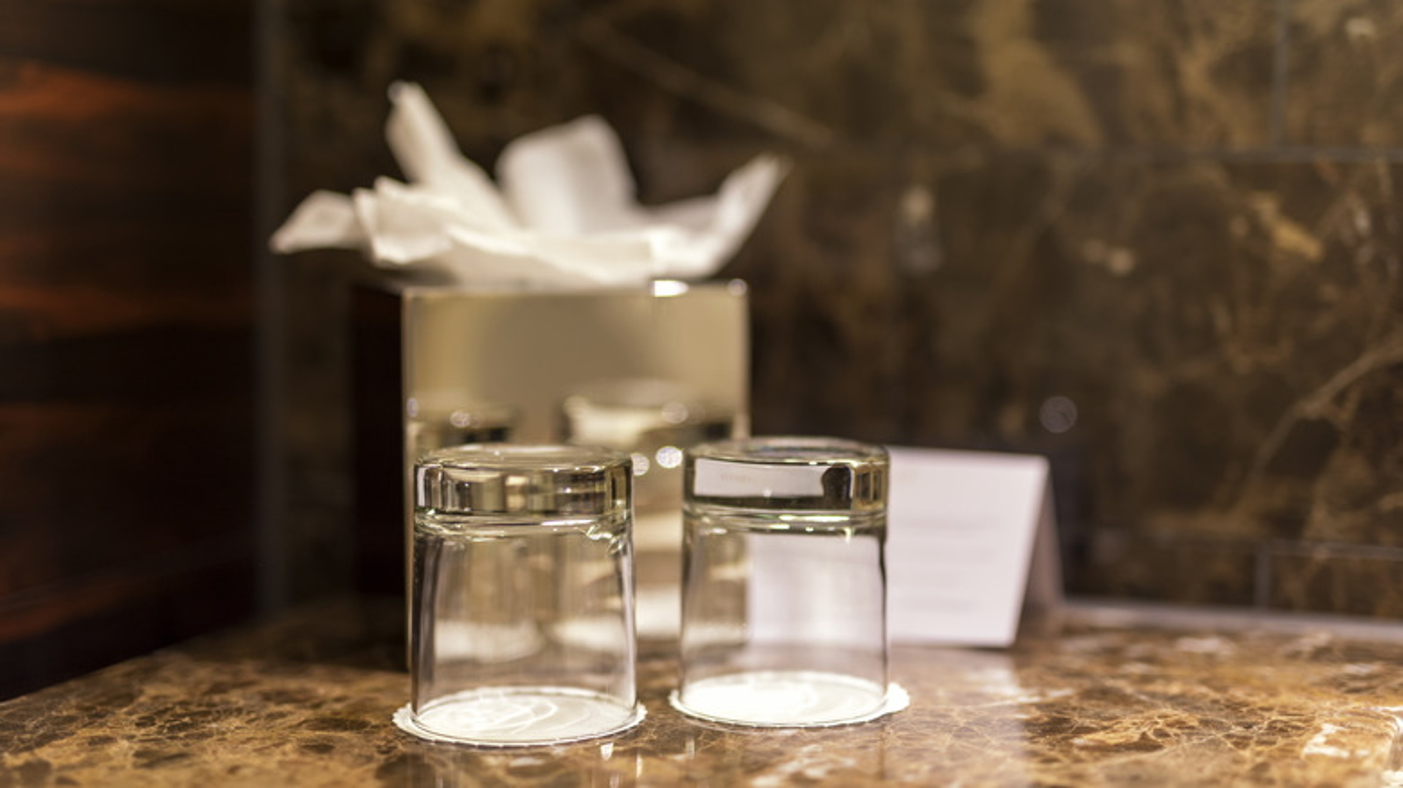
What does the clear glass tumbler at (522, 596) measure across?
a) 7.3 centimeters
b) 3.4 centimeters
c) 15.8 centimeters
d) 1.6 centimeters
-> a)
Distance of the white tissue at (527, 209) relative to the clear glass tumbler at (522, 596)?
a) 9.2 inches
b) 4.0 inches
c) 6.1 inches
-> c)
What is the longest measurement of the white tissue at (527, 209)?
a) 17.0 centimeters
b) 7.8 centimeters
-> a)
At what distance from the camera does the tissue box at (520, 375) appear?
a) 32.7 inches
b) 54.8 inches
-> a)
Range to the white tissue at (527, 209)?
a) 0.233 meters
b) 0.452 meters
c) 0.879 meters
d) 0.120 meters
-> c)
